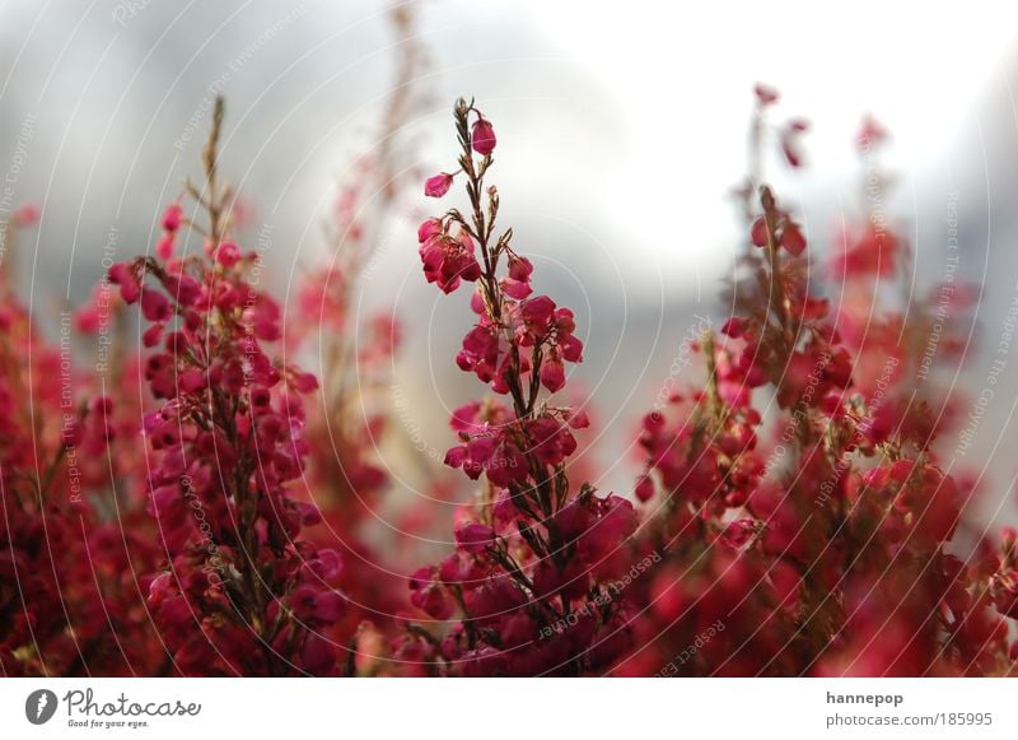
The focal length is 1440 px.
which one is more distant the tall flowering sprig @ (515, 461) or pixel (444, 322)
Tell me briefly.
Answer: Pixel (444, 322) is further away.
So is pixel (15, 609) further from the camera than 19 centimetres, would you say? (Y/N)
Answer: Y.
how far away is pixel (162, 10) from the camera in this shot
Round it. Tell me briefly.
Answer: Estimated at 30 centimetres.
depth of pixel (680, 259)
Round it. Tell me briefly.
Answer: It's 29 centimetres away.
